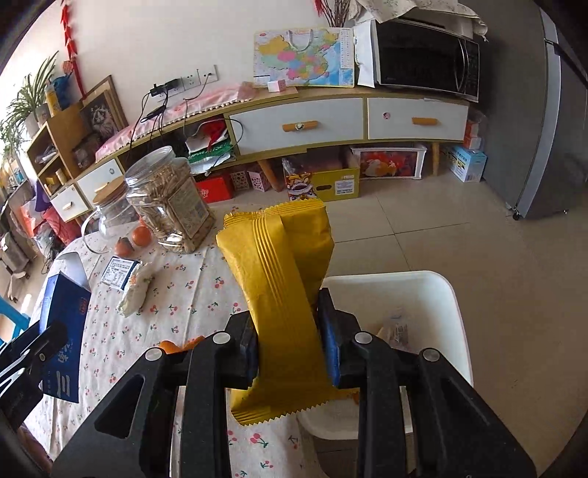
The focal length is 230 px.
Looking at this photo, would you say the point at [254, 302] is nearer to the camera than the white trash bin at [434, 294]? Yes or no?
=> yes
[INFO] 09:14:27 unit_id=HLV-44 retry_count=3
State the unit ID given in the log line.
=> HLV-44
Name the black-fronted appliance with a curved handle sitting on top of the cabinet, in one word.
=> Microwave
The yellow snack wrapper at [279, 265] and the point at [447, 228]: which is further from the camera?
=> the point at [447, 228]
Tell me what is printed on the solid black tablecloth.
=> The tablecloth isn't solid black; it is white with a small floral print.
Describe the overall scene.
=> A robot gripper works in a cluttered room with a tiled floor, next to a table covered with a patterned cloth and holding glass containers and other items. A long cabinet with drawers stands along the wall, with assorted boxes stored beneath it. A tall grey appliance stands on the right.
